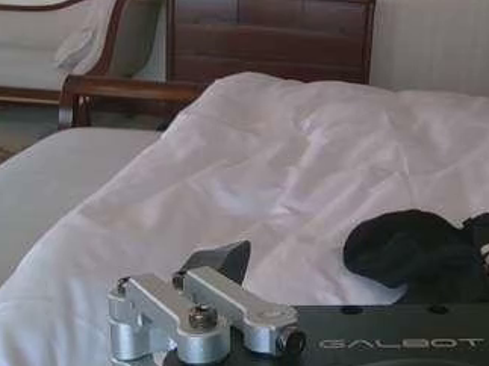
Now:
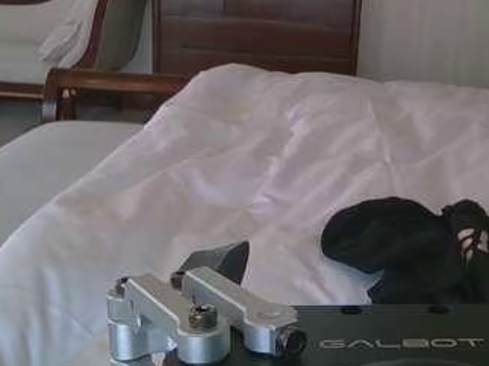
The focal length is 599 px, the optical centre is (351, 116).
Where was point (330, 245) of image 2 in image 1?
[352, 258]
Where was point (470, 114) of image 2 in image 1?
[486, 124]
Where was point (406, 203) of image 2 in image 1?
[427, 215]
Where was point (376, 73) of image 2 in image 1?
[388, 82]
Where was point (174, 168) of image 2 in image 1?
[194, 178]
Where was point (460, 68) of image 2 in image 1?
[473, 77]
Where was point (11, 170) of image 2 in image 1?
[28, 176]
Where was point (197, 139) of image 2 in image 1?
[215, 149]
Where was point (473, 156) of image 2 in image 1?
out of view
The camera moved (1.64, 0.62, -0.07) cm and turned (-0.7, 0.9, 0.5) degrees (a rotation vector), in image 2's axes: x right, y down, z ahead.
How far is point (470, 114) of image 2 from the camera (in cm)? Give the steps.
Same point in image 1: (486, 124)
Lens distortion: small
Without the rotation = (486, 124) rotated by (0.7, -0.9, -0.5) degrees = (476, 116)
Shift in x = 476 − 470 = 6 px, too small to triangulate
Estimated depth ≈ 147.3 cm
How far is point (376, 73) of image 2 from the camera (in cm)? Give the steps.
Same point in image 1: (388, 82)
Lens distortion: small
Without the rotation = (388, 82) rotated by (0.7, -0.9, -0.5) degrees = (378, 74)
Shift in x = 378 − 376 = 2 px, too small to triangulate
Estimated depth ≈ 391.6 cm
